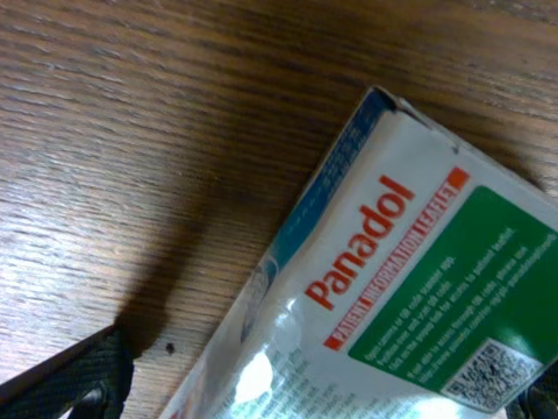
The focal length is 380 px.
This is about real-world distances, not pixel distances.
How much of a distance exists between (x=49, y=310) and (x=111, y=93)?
0.06 m

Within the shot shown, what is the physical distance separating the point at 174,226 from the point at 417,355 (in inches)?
2.24

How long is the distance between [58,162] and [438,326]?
8.1 centimetres

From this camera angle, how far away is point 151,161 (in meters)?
0.08

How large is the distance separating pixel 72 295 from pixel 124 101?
0.167 feet

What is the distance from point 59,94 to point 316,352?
69 mm

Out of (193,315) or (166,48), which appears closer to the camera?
(166,48)

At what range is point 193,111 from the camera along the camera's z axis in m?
0.08

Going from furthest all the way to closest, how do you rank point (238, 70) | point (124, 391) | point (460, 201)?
point (124, 391) → point (238, 70) → point (460, 201)

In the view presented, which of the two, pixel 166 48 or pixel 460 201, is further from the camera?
pixel 166 48

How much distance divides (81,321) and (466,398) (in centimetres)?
9.2

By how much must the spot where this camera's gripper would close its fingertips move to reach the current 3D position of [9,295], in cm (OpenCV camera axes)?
(-7.4, -1.3, 0.4)

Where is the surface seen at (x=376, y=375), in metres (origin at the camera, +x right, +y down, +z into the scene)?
(0.017, 0.029, 0.064)

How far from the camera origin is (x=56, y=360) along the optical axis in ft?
0.26

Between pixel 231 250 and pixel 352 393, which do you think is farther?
pixel 231 250

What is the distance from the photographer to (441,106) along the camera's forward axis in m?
0.07

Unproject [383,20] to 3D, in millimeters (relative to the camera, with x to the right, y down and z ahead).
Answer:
(19, -34, 66)

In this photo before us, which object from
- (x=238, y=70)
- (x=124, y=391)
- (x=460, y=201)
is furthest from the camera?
(x=124, y=391)

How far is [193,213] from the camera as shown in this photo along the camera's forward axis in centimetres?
8.5

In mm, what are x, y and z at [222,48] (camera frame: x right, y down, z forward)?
(-10, -30, 71)

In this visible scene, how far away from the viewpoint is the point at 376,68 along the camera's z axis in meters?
0.07

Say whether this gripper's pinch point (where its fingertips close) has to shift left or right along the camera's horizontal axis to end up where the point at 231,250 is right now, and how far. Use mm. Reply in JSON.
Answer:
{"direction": "left", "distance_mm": 19}

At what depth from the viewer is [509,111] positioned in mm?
71

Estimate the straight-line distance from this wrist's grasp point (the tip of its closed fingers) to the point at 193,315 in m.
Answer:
0.03

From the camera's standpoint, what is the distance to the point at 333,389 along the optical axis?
0.07 meters

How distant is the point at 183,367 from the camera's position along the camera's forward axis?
0.10 metres
